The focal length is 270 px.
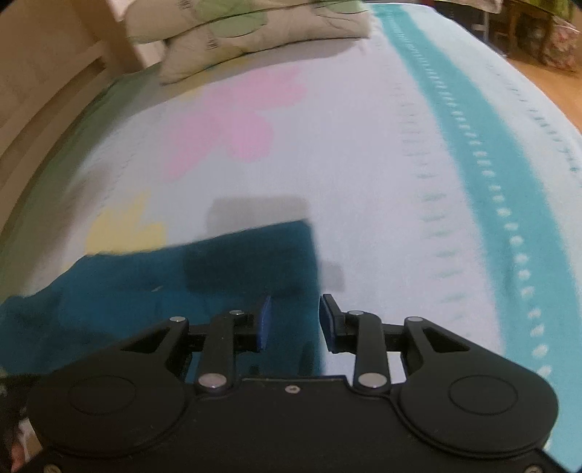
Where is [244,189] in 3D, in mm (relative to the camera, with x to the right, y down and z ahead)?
(-48, -60, 267)

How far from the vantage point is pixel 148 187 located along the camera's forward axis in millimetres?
335

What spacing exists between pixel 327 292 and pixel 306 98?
0.887ft

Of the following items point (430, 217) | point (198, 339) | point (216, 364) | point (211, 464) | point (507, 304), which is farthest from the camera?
point (430, 217)

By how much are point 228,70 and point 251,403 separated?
612mm

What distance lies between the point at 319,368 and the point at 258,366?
0.134ft

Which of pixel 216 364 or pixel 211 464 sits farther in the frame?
pixel 216 364

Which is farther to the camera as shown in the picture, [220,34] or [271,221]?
[220,34]

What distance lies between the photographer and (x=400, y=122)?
25.5cm

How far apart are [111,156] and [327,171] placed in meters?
0.474

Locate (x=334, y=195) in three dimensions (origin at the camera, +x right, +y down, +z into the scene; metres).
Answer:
(0.036, -0.045, 0.230)

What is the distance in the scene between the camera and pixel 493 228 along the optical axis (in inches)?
6.78

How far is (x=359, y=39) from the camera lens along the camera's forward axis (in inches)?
15.76

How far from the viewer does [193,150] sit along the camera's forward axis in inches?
13.53

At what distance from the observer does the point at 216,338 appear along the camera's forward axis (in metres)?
0.079

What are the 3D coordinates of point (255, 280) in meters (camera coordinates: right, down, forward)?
(-0.029, 0.025, 0.210)

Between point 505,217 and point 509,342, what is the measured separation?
0.102m

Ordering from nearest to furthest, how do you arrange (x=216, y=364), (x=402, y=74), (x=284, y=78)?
1. (x=216, y=364)
2. (x=402, y=74)
3. (x=284, y=78)

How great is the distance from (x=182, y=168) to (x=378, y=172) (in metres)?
0.243

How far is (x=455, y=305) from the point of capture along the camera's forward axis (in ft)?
0.515

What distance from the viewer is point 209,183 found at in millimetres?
291

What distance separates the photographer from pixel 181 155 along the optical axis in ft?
1.140

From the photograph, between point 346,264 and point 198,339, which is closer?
point 198,339
